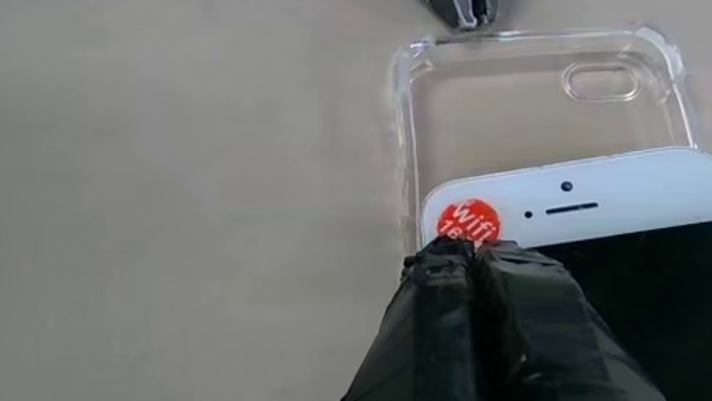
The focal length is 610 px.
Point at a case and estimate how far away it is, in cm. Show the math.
Position in the image: (500, 101)
Opposite edges: (399, 152), (676, 49)
Size in the image = sqrt((676 - 399)**2 + (152 - 49)**2) = 296 px
Actual size ~ 6.6 cm
Depth = focal length * actual size / size in the image = 610 * 6.6 / 296 = 13.6 cm
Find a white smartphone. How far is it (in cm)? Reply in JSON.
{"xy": [643, 227], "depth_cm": 11.1}
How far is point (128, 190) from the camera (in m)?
0.125
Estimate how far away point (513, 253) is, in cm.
9.3
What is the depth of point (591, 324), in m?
0.068
